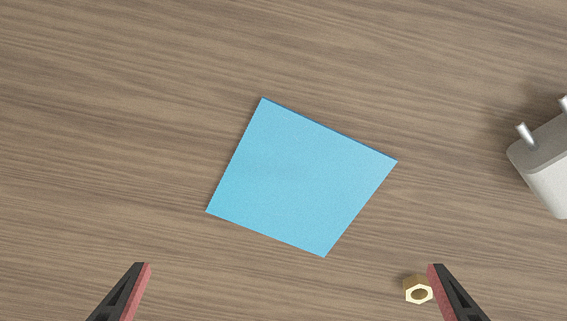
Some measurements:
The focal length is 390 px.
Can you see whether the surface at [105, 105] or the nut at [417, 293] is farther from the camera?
The nut at [417, 293]
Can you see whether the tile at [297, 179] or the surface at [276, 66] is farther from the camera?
The tile at [297, 179]
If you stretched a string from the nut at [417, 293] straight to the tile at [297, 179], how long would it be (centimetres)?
11.4cm
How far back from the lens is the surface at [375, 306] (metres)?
0.257m
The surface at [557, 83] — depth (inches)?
6.9in
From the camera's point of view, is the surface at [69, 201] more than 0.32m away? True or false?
False
